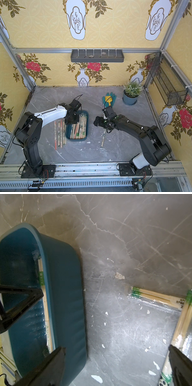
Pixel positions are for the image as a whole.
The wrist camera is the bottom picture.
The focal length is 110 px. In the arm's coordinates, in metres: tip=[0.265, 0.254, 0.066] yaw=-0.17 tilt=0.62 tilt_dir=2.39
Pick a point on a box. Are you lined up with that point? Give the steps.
Box: pixel (64, 293)
Spot straight below the gripper: (136, 325)
Error right in the picture ≈ -0.085 m
Error up in the picture ≈ 0.039 m
Picture right, in the arm's axes = (cos(yaw), sin(yaw)) = (cos(-0.17), sin(-0.17)) = (0.986, -0.169)
Picture up, in the arm's axes = (-sin(yaw), cos(yaw)) = (0.169, 0.986)
Move = error right × picture right + error up × picture up = -0.085 × (0.986, -0.169) + 0.039 × (0.169, 0.986) = (-0.077, 0.053) m
New position = tip + move = (0.265, 0.254) + (-0.077, 0.053) = (0.188, 0.307) m
Length of the move = √((-0.077)² + 0.053²) = 0.093 m
Lined up (within 0.02 m)? 0.093 ≥ 0.02, so no
